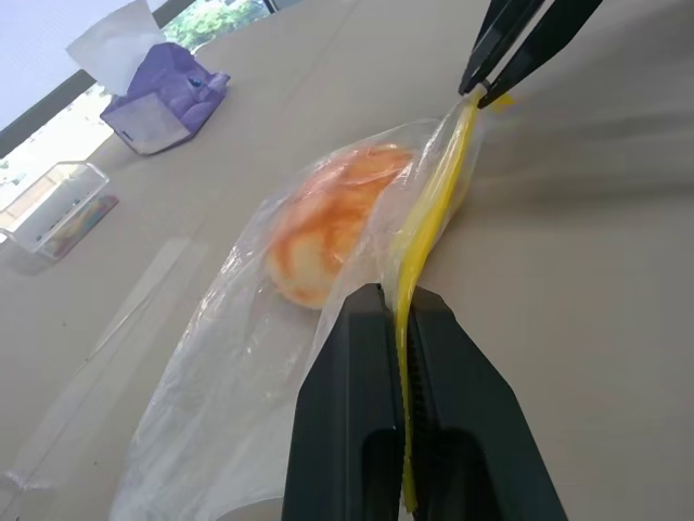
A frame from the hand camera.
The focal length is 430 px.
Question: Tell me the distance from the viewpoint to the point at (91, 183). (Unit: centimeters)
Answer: The depth is 44.6 cm.

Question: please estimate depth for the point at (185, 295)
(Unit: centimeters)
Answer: Maybe 26.5 cm.

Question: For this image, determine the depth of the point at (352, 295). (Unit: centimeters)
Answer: Around 8.6 cm.

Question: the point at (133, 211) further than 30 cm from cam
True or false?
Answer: true

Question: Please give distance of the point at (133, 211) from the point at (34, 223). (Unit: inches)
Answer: 4.6 in or so.

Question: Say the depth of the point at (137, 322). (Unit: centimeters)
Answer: About 27.1 cm.

